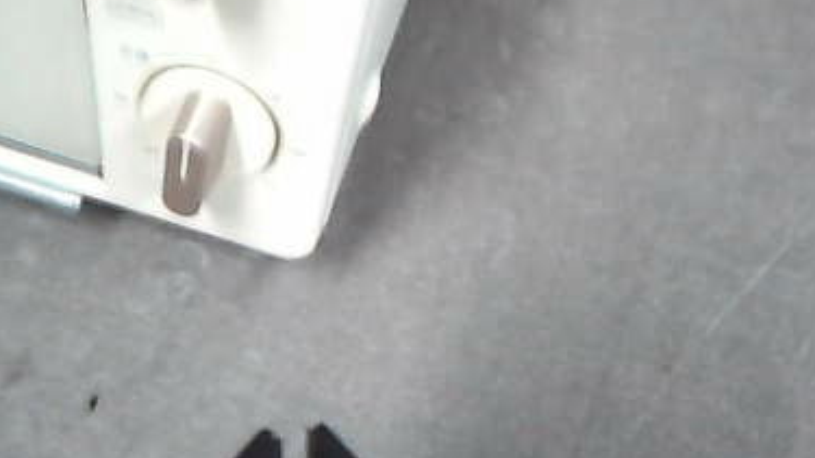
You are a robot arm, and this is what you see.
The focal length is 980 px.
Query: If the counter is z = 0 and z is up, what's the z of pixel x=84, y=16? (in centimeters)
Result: Pixel x=84, y=16 is 9.9 centimetres above the counter.
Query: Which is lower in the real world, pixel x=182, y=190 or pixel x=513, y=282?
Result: Of pixel x=182, y=190 and pixel x=513, y=282, pixel x=513, y=282 is lower.
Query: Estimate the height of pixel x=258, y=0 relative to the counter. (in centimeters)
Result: Measured up from the counter, pixel x=258, y=0 is at 12.3 centimetres.
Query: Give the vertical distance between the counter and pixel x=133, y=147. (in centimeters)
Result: Pixel x=133, y=147 is 5.8 centimetres above the counter.
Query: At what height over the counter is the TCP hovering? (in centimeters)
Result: The fingertips are 14.9 centimetres off the counter.
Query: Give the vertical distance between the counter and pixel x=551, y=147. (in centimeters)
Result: Pixel x=551, y=147 is 0.0 centimetres above the counter.
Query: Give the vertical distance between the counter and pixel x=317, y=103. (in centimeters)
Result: Relative to the counter, the height of pixel x=317, y=103 is 9.6 centimetres.
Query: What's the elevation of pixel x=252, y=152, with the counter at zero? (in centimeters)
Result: Measured up from the counter, pixel x=252, y=152 is at 7.4 centimetres.
